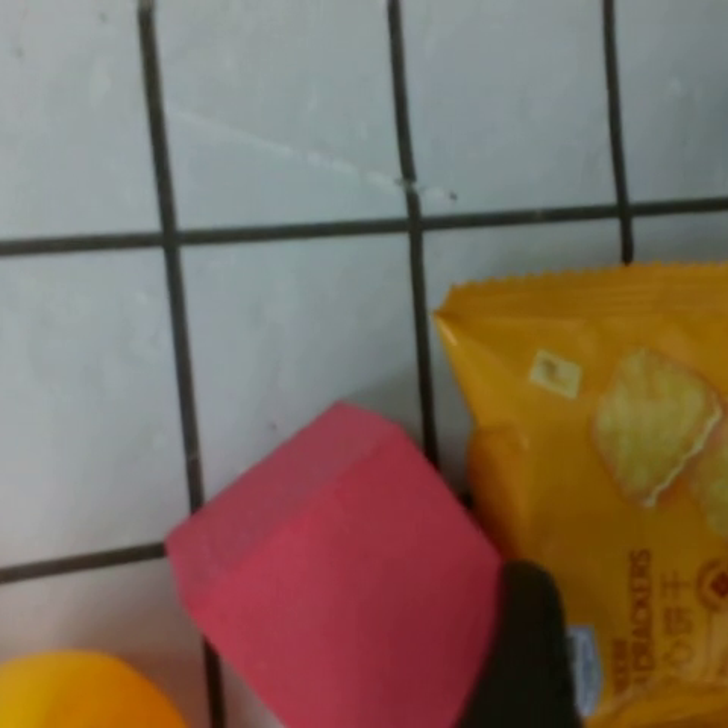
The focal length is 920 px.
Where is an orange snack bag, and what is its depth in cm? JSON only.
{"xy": [640, 395], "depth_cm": 13.9}
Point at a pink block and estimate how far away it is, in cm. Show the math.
Location: (337, 575)
Edges: (245, 678), (465, 511)
Span in the image = sqrt((465 - 245)**2 + (678 - 511)**2) = 276 px
Physical span ~ 3.5 cm
Distance = focal length * physical span / span in the image = 920 * 3.5 / 276 = 11.7 cm
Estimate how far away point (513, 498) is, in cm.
13.9
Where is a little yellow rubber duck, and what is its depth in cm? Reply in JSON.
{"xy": [53, 689], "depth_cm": 11.7}
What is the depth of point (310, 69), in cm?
15.0
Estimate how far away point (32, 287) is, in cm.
13.7
